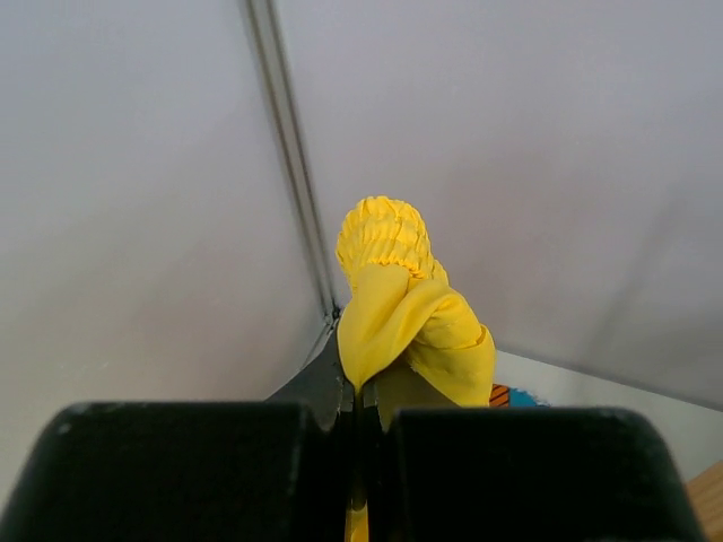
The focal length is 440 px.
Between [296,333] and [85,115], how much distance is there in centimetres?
51.6

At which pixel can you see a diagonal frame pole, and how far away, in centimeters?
(288, 158), 63.0 centimeters

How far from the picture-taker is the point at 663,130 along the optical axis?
42.4cm

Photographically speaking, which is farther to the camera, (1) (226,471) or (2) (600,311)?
(2) (600,311)

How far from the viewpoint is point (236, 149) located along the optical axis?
1.769 feet

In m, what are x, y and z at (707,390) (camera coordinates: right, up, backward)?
(0.529, -0.184, -0.654)

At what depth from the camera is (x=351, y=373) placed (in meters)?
0.093

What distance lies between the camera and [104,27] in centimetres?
35.6

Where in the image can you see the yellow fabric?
(401, 311)

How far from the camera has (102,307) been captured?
0.411 m

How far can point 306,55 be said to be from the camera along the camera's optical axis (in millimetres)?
527

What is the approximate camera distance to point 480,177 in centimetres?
54.7

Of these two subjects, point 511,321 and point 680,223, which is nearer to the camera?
point 680,223

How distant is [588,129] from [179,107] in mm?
420

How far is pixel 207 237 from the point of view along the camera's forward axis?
524 mm

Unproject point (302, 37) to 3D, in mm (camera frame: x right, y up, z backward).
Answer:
(-67, 271, -513)

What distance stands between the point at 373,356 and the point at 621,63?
0.436 m

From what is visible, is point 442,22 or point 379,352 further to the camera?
point 442,22

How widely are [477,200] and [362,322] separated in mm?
499
